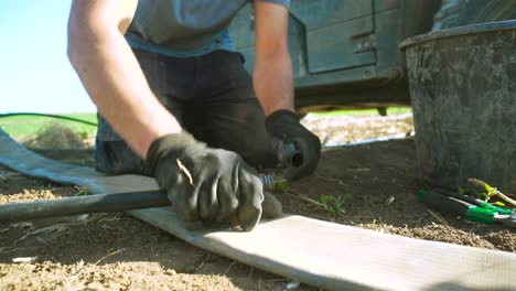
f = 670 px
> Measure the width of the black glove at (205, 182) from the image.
111 millimetres.
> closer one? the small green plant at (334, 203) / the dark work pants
The small green plant.
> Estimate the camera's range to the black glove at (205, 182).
888 millimetres.
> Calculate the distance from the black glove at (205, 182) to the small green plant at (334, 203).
264 millimetres.
